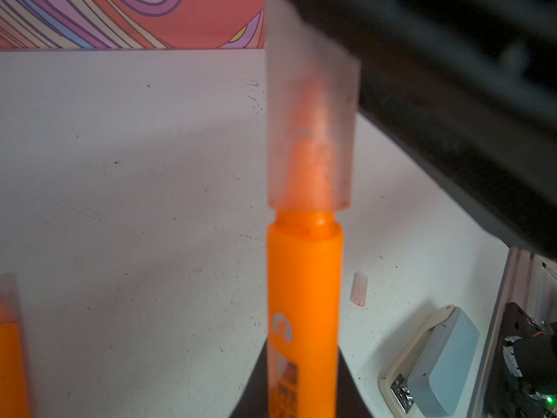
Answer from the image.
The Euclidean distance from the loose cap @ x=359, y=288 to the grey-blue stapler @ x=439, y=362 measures 4 inches.
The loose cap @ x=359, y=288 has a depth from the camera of 12 inches.
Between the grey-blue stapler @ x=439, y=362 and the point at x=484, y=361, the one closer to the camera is the grey-blue stapler @ x=439, y=362.
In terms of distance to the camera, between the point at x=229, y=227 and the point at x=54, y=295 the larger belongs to the point at x=229, y=227.
